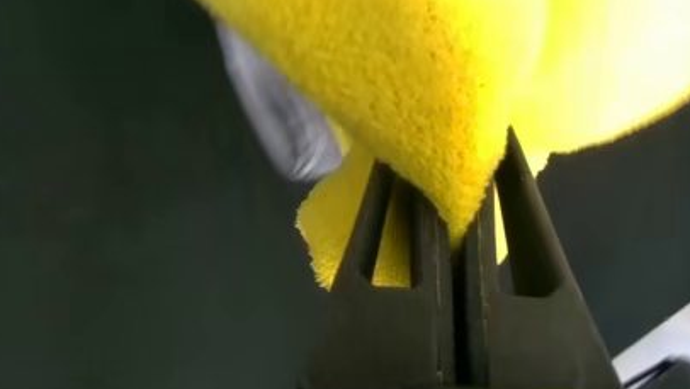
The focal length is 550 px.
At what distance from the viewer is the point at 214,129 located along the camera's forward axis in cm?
31.9

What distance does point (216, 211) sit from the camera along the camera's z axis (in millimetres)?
329

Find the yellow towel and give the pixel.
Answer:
(413, 11)

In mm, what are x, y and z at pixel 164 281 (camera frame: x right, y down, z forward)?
(-101, 48, 321)

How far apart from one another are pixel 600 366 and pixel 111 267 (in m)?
0.28

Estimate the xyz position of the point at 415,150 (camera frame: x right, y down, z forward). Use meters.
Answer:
(0.012, -0.008, 0.094)

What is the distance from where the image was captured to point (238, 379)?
35.4 centimetres

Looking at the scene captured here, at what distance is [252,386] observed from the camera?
35.9 cm

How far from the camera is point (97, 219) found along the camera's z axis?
0.30 metres

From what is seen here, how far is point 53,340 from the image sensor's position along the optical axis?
30.0cm

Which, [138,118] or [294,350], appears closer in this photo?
[138,118]

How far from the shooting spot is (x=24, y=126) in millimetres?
275

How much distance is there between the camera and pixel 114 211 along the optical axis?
0.30 m

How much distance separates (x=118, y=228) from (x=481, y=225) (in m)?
0.26

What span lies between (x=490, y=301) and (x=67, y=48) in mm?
267

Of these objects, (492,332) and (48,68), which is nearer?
(492,332)

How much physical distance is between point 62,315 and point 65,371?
0.101 ft

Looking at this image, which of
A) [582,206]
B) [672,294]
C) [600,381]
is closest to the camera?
[600,381]
